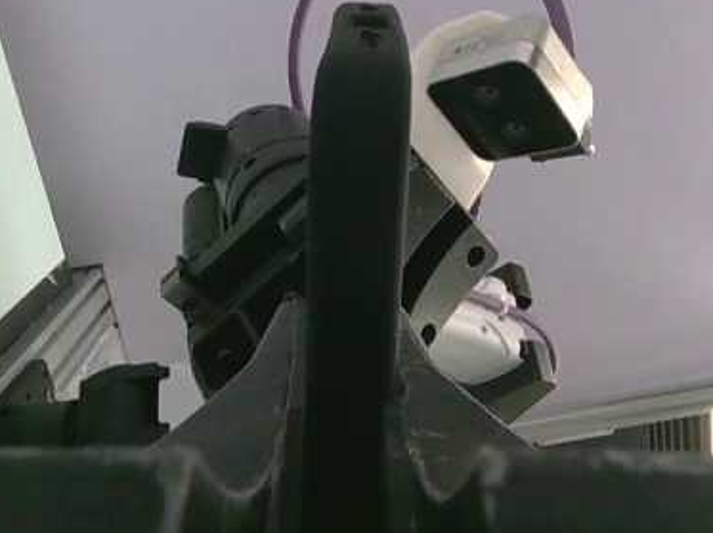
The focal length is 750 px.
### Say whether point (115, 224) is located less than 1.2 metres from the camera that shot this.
yes

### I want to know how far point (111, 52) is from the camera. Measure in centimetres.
81.3 centimetres

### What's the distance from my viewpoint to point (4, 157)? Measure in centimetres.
71.1 centimetres

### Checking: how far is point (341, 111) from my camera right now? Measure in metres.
0.091 metres

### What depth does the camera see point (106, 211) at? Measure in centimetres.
87.9 centimetres

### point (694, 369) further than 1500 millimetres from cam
no

